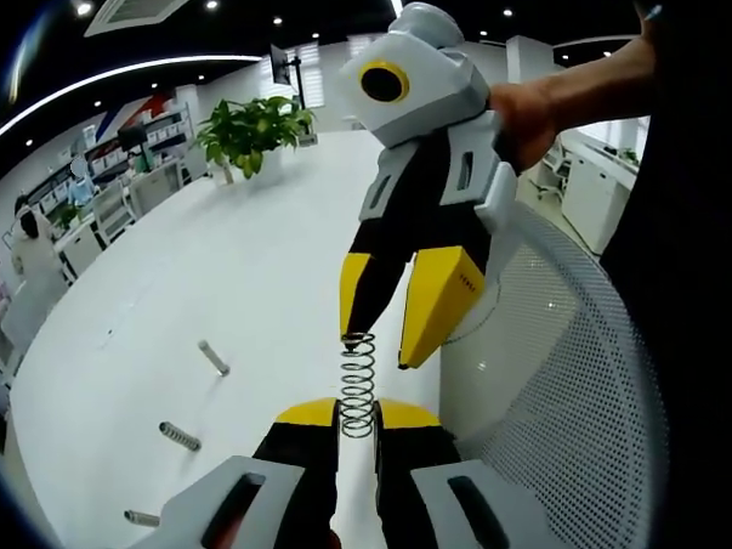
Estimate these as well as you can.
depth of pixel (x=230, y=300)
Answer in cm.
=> ~36.4 centimetres
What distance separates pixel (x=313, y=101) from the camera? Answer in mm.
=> ~4549 millimetres
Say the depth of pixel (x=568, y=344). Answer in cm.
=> ~16.2 centimetres
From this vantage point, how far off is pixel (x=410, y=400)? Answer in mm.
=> ~234 millimetres
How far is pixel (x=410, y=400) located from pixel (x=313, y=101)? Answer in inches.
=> ~232.5 inches
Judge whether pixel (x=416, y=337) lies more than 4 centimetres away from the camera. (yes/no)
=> yes
